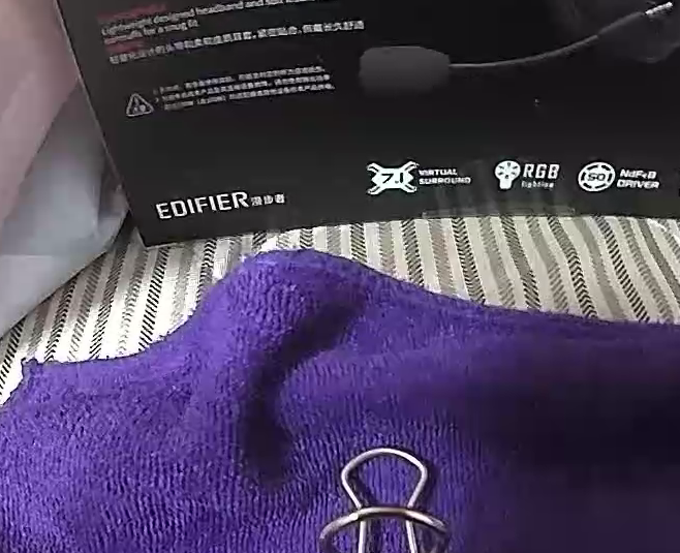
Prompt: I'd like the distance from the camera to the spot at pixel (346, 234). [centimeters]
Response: 20 centimeters

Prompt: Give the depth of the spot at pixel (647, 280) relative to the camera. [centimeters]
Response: 18 centimeters

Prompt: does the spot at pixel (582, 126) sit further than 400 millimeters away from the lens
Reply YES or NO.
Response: NO

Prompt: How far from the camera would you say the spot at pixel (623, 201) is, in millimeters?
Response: 193 millimeters

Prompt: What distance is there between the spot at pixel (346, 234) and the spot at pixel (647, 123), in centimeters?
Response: 10 centimeters

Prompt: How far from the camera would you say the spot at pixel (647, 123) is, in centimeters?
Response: 17 centimeters

